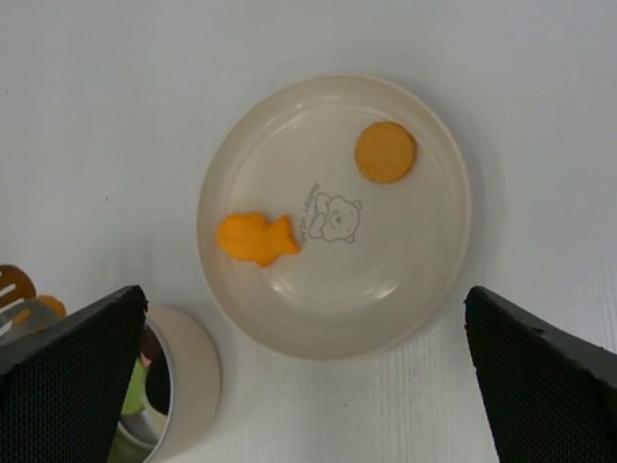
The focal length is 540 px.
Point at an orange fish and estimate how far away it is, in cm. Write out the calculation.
Pixel: (254, 238)
Endpoints: (216, 239), (295, 239)
Span in the image = 295 - 216 = 79 px
Actual span ~ 6.0 cm
Depth = focal length * actual span / span in the image = 540 * 6.0 / 79 = 41.0 cm
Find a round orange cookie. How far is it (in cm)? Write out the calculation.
Pixel: (386, 152)
Endpoints: (385, 120), (385, 183)
Span in the image = 183 - 120 = 63 px
Actual span ~ 4.4 cm
Depth = focal length * actual span / span in the image = 540 * 4.4 / 63 = 37.7 cm
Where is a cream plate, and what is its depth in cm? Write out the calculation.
Pixel: (423, 286)
Endpoints: (334, 75), (334, 359)
Span in the image = 359 - 75 = 284 px
Actual span ~ 19.6 cm
Depth = focal length * actual span / span in the image = 540 * 19.6 / 284 = 37.3 cm
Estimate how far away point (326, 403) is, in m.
0.365
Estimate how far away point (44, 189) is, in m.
0.499
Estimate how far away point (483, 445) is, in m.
0.325
